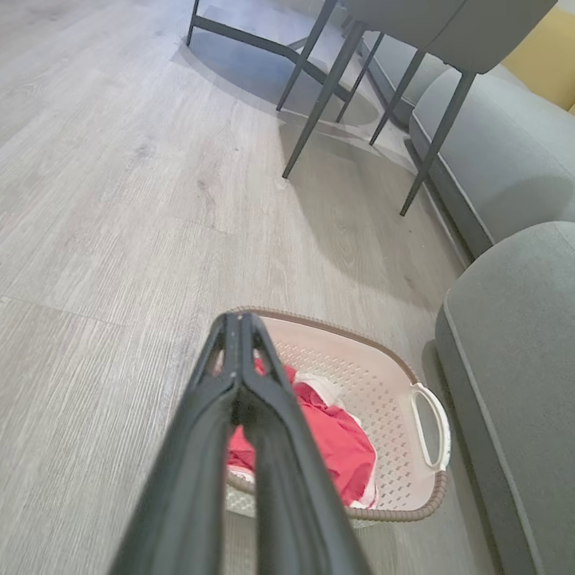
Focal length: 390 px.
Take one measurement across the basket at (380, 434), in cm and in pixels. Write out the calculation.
Physical size ~ 25.0 cm
Edges: (318, 321), (425, 516)
Apparent size = sqrt((425 - 318)**2 + (516 - 321)**2) = 222 px
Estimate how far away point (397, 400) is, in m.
0.53
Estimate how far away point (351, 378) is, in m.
0.58
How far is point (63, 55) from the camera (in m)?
1.20
